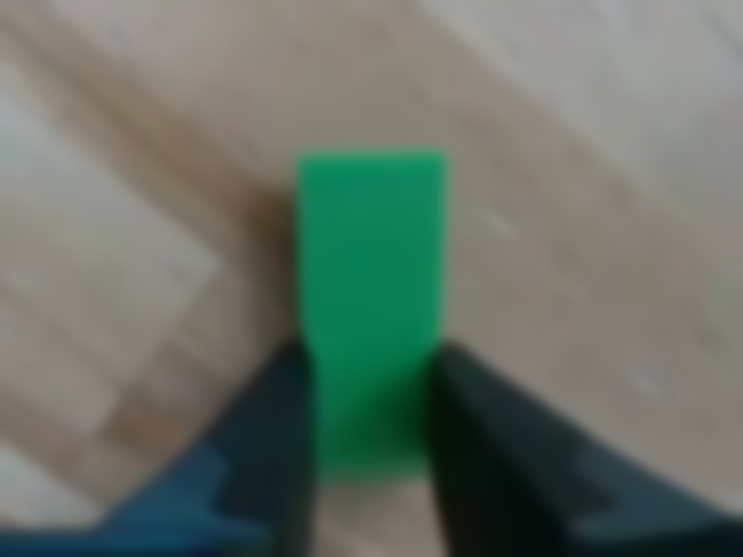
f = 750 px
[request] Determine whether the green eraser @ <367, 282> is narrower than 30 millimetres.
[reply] yep
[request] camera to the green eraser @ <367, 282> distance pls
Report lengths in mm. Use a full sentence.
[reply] Seen from the camera, the green eraser @ <367, 282> lies at a depth of 91 millimetres.
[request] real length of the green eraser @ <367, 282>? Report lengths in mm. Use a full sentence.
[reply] Physically, the green eraser @ <367, 282> is about 43 millimetres in length.
